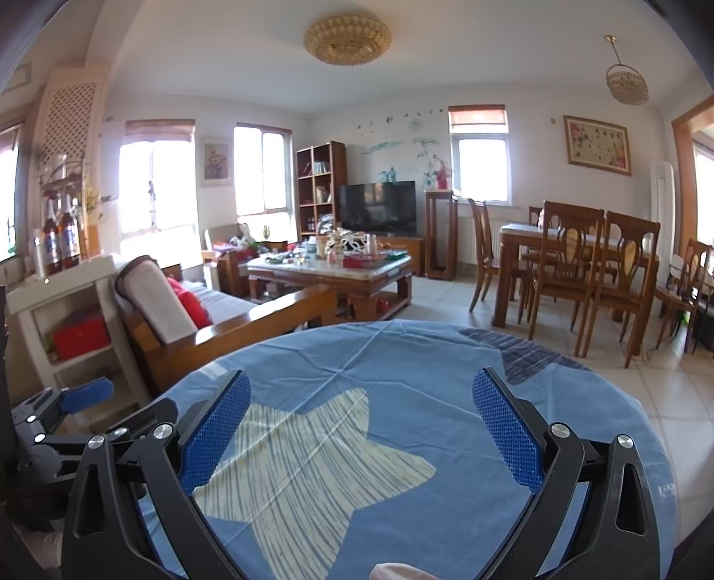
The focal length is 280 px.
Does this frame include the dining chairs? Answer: Yes
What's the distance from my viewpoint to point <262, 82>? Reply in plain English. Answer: Looks like 9.0 feet.
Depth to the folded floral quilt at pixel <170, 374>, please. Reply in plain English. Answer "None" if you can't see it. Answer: None
